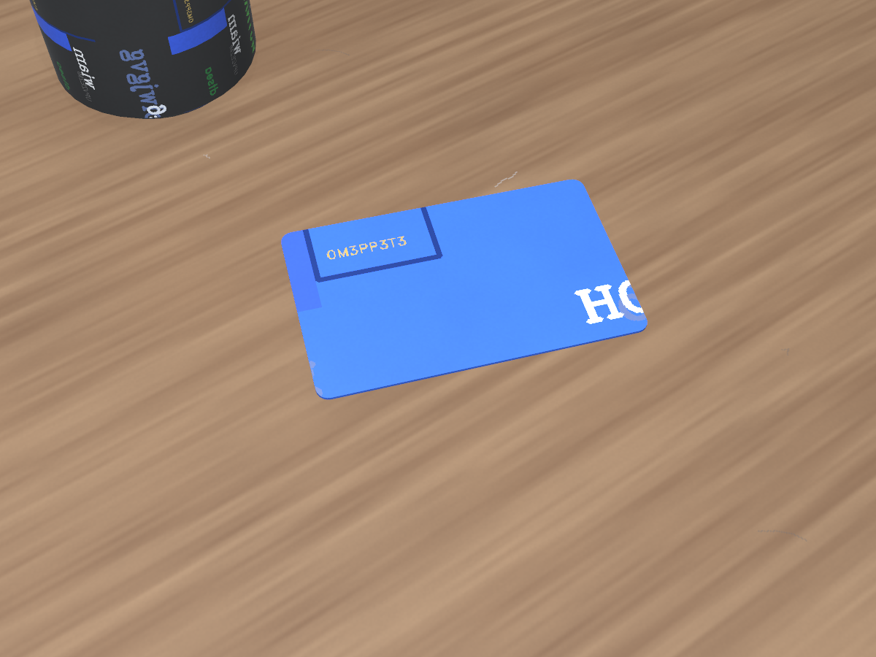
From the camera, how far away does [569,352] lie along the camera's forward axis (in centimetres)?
26.0

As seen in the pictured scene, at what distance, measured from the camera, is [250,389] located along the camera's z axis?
0.25 metres

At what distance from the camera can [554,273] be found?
10.76 inches

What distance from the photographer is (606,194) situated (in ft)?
0.95

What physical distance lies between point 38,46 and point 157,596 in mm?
189

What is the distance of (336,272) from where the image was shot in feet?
0.89

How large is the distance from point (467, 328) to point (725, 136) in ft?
0.34

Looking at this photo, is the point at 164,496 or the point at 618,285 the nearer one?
the point at 164,496

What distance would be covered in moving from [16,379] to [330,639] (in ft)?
0.34

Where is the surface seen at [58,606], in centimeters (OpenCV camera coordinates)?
(-8.1, 5.9, 22.0)

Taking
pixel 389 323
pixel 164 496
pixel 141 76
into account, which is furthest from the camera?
pixel 141 76

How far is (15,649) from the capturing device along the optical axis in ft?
0.70

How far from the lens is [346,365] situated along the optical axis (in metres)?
0.26

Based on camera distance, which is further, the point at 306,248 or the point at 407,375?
the point at 306,248

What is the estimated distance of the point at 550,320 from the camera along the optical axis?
26.4 centimetres

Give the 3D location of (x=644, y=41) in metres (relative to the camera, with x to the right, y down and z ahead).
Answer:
(0.066, -0.091, 0.329)

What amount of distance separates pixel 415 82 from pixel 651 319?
0.353ft
